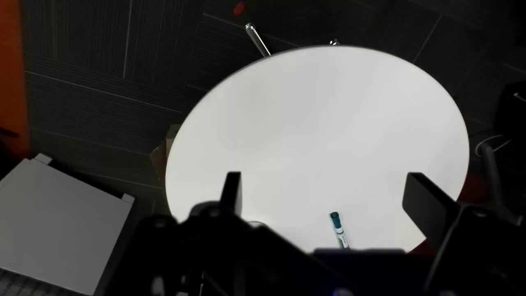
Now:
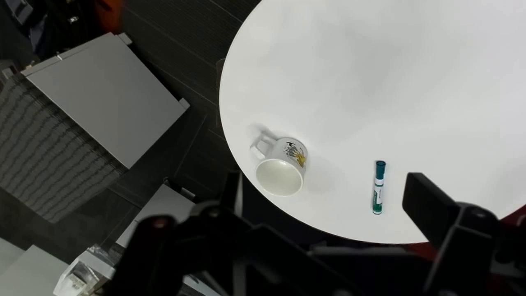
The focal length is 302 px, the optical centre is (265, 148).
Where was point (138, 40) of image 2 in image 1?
[59, 155]
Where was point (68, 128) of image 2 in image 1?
[8, 283]
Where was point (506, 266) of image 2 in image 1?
on the gripper
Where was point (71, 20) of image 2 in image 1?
out of view
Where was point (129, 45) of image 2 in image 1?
[50, 164]
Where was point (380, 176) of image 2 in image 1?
[338, 225]
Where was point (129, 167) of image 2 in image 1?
[89, 292]
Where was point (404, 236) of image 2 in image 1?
hidden
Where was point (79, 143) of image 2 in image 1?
[27, 294]
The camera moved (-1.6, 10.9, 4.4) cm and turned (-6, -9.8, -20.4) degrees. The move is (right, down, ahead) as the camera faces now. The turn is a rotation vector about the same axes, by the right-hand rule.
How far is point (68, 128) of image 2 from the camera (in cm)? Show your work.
Same point in image 1: (8, 283)
Lens distortion: small
With the camera's turn undone = (8, 283) rotated by (6, 9.8, 20.4) degrees = (70, 159)
Disparity in y = 159 - 128 = 31 px
Pixels from centre = 159 - 148 = 11 px
Depth = (focal length * move down - pixels from centre * move ahead) / disparity = (302 * 10.9 - 11 * 4.4) / 31 = (3291.8 - 48.4) / 31 = 3243.4 / 31 = 104.6 cm
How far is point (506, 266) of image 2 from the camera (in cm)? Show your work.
Same point in image 1: it moves with the camera, so can't triangulate
Depth: about 11.5 cm
